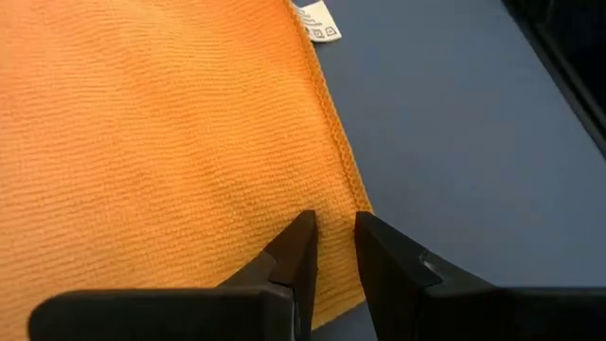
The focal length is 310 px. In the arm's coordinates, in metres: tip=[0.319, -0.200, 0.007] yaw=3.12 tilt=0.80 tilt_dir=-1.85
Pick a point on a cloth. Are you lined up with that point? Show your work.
Cloth: at (173, 142)
Spot straight below the gripper: (330, 228)
Gap right in the picture ~ -0.059 m
Gap up in the picture ~ 0.029 m
Picture right, in the arm's axes = (cos(yaw), sin(yaw)) = (cos(3.12), sin(3.12)) = (-1.000, 0.022)
Picture up, in the arm's axes = (-sin(yaw), cos(yaw)) = (-0.022, -1.000)
Move = gap right * picture right + gap up * picture up = -0.059 * (-1.000, 0.022) + 0.029 * (-0.022, -1.000) = (0.058, -0.030) m
Target = tip + move = (0.319, -0.200) + (0.058, -0.030) = (0.377, -0.230) m
Distance to move = sqrt(0.058**2 + (-0.030)**2) = 0.065 m
Lined up (within 0.02 m)? 0.065 >= 0.02, so no
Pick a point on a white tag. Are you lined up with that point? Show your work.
White tag: at (323, 32)
Spot straight below the gripper: (330, 228)
Gap right in the picture ~ -0.003 m
Gap up in the picture ~ 0.089 m
Picture right, in the arm's axes = (cos(yaw), sin(yaw)) = (cos(3.12), sin(3.12)) = (-1.000, 0.022)
Picture up, in the arm's axes = (-sin(yaw), cos(yaw)) = (-0.022, -1.000)
Move = gap right * picture right + gap up * picture up = -0.003 * (-1.000, 0.022) + 0.089 * (-0.022, -1.000) = (0.001, -0.089) m
Target = tip + move = (0.319, -0.200) + (0.001, -0.089) = (0.320, -0.289) m
Distance to move = sqrt(0.001**2 + (-0.089)**2) = 0.089 m
Lined up (within 0.02 m)? 0.089 >= 0.02, so no
